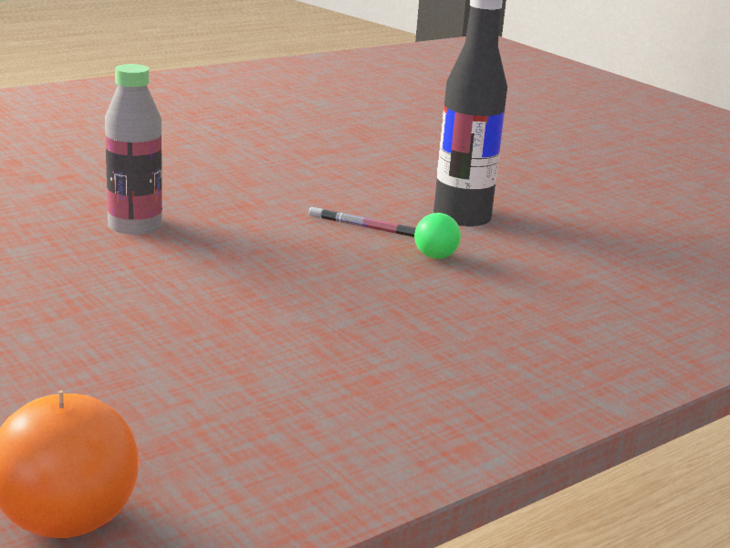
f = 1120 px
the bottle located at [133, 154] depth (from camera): 1.018 m
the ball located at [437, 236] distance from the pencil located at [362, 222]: 0.107 m
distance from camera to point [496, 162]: 1.115 m
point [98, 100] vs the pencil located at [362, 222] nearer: the pencil located at [362, 222]
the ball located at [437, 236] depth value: 1.021 m
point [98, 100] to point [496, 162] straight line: 0.577 m
